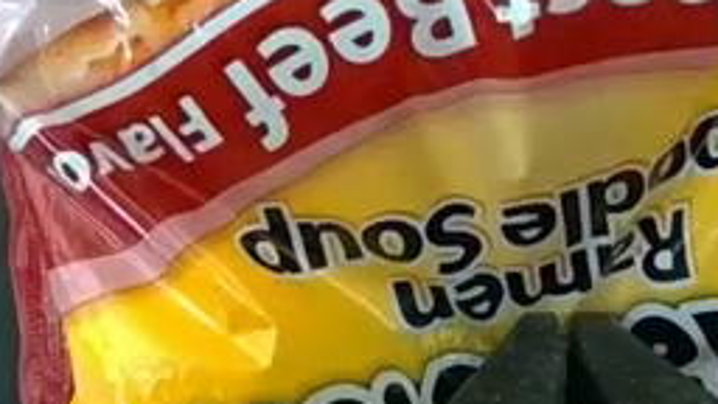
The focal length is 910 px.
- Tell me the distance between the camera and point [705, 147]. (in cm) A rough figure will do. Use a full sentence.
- The estimated depth of point [705, 147] from the camera is 10 centimeters.
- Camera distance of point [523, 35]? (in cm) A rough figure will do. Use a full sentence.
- The camera sees point [523, 35] at a depth of 9 centimeters.
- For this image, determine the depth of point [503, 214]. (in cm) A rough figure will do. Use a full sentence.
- The camera's distance to point [503, 214] comes out to 10 centimeters.
